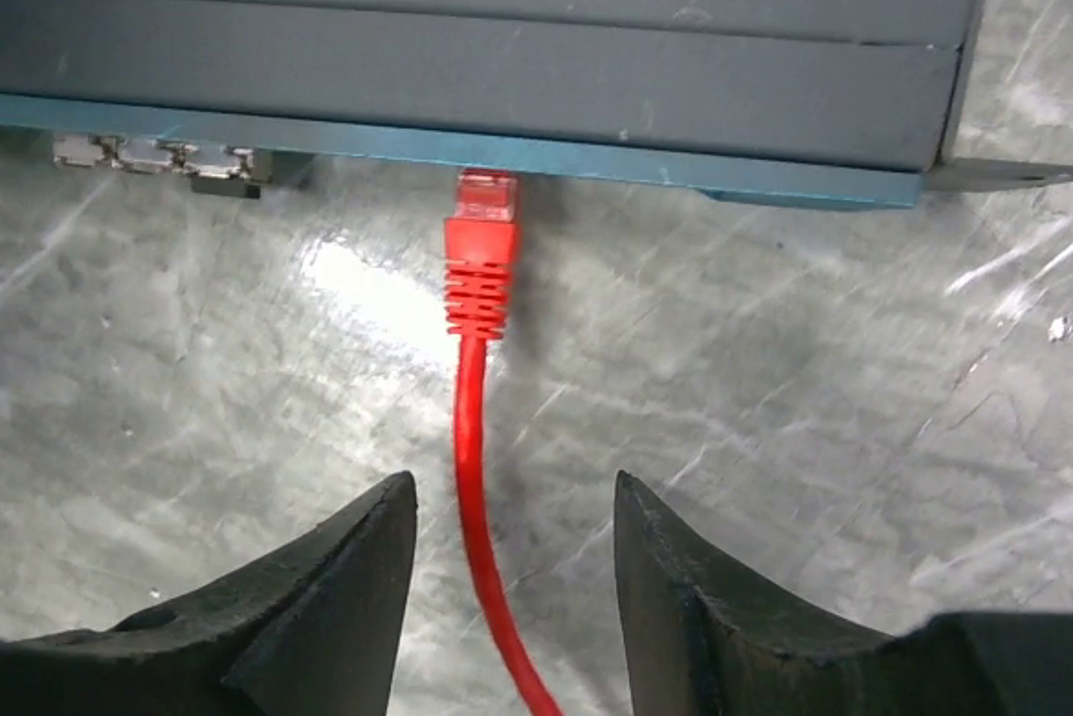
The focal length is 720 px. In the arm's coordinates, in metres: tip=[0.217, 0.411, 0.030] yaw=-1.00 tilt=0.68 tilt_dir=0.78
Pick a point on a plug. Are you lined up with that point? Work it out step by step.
Plug: pixel (481, 243)
Spot straight below the gripper: (525, 470)
Offset right in the image ≈ -0.004 m
Offset up in the image ≈ 0.050 m
Image right, in the arm's axes = (cos(yaw), sin(yaw)) = (cos(-1.00), sin(-1.00)) = (0.540, -0.841)
Image up, in the arm's axes = (-sin(yaw), cos(yaw)) = (0.841, 0.540)
Move = offset right * image right + offset up * image up = -0.004 * (0.540, -0.841) + 0.050 * (0.841, 0.540) = (0.040, 0.030) m
Goal = tip + move = (0.217, 0.411) + (0.040, 0.030) = (0.257, 0.441) m
Length of the move = sqrt(0.040^2 + 0.030^2) = 0.050 m
Lined up (within 0.02 m)? 0.050 >= 0.02, so no
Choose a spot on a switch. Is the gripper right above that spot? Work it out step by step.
Switch: pixel (486, 57)
Spot straight below the gripper: (525, 470)
Offset right in the image ≈ 0.003 m
Offset up in the image ≈ 0.077 m
Image right, in the arm's axes = (cos(yaw), sin(yaw)) = (cos(-1.00), sin(-1.00)) = (0.540, -0.841)
Image up, in the arm's axes = (-sin(yaw), cos(yaw)) = (0.841, 0.540)
Move = offset right * image right + offset up * image up = 0.003 * (0.540, -0.841) + 0.077 * (0.841, 0.540) = (0.066, 0.039) m
Goal = tip + move = (0.217, 0.411) + (0.066, 0.039) = (0.283, 0.450) m
Length of the move = sqrt(0.066^2 + 0.039^2) = 0.077 m
Lined up (within 0.02 m)? 0.077 >= 0.02, so no
